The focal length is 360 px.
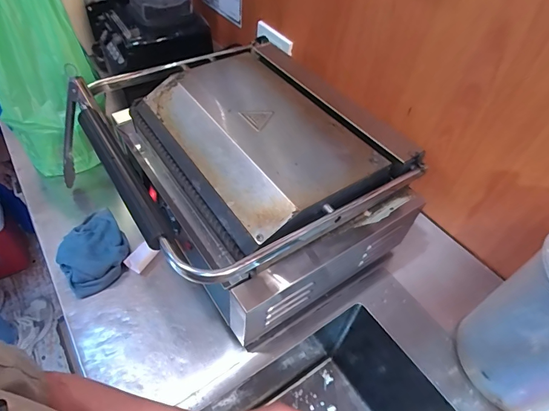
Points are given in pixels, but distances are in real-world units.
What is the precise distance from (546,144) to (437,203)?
197mm

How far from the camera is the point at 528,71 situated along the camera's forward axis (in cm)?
46.0

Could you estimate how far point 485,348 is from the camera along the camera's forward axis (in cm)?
46.8

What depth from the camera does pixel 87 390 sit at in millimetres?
340

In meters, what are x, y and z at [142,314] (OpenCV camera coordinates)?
(-0.192, 0.159, 0.511)

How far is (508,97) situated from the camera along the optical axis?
494 millimetres

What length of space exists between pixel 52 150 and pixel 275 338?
49.9cm

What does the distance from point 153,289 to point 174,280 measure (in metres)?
0.034

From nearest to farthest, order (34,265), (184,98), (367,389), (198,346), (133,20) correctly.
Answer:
1. (198,346)
2. (184,98)
3. (367,389)
4. (133,20)
5. (34,265)

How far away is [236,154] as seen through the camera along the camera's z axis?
1.516 ft

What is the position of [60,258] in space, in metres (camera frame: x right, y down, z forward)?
(-0.315, 0.078, 0.508)

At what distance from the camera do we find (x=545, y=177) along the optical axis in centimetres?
49.7

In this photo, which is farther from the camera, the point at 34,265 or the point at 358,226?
the point at 34,265

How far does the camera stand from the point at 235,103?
1.862 feet

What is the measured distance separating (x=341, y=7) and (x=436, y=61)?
205 millimetres

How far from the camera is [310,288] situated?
1.546 ft

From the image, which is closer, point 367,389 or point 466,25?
point 466,25

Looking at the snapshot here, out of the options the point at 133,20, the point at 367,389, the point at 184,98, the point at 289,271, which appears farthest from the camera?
the point at 133,20

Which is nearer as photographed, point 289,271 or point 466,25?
point 289,271

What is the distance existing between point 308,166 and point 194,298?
25.4cm

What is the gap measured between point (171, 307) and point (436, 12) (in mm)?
558

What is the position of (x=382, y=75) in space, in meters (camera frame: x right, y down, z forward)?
(0.183, -0.224, 0.639)

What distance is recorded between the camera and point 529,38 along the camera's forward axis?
1.469ft
